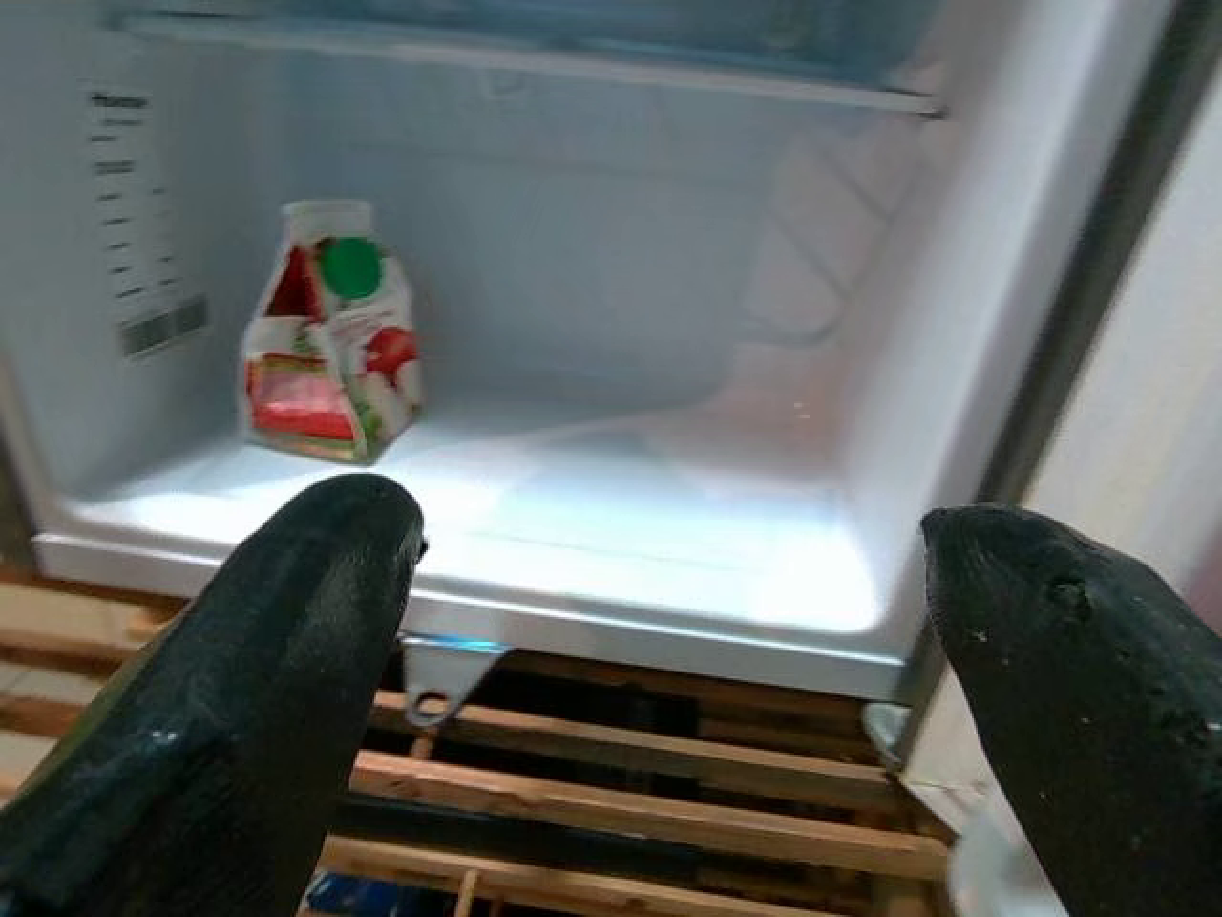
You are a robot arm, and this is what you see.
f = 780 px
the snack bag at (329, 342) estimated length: 11.9 centimetres
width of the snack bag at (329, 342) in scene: 8.3 centimetres
